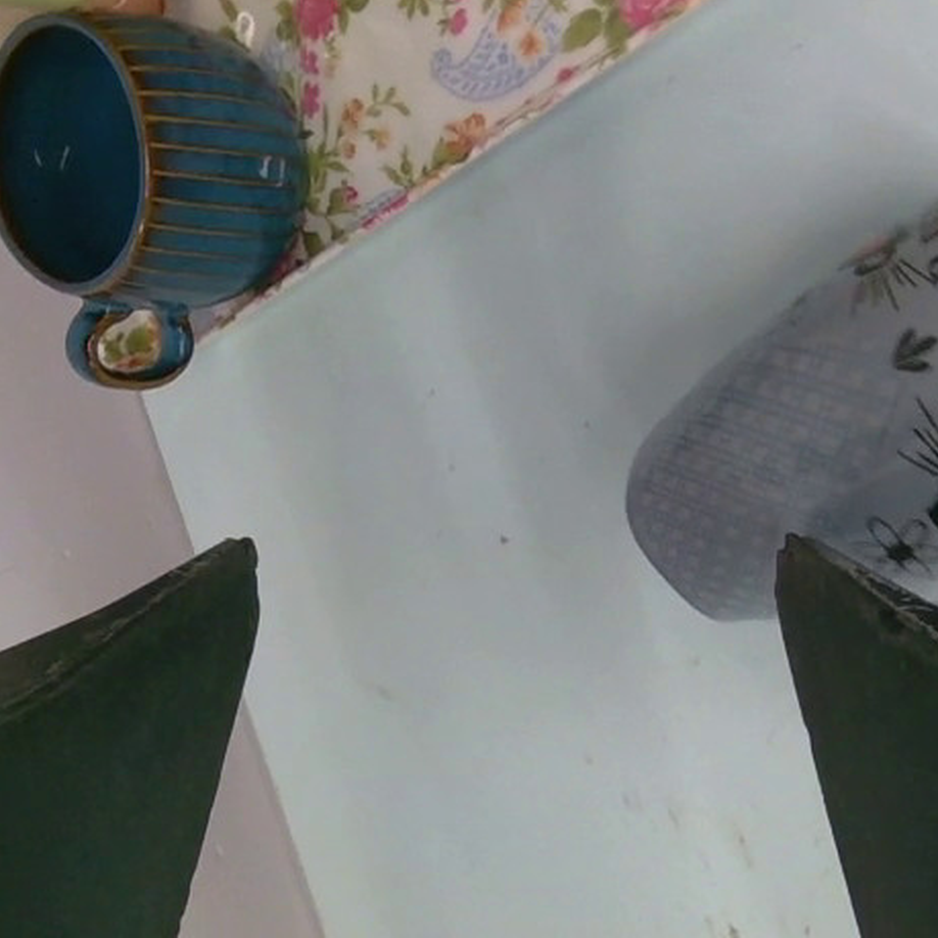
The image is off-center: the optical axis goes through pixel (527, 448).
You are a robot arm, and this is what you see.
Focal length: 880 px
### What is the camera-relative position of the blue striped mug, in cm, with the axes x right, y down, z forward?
(-9.7, -6.9, 22.2)

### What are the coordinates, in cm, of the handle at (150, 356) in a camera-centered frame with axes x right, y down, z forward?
(-12.3, -3.0, 28.6)

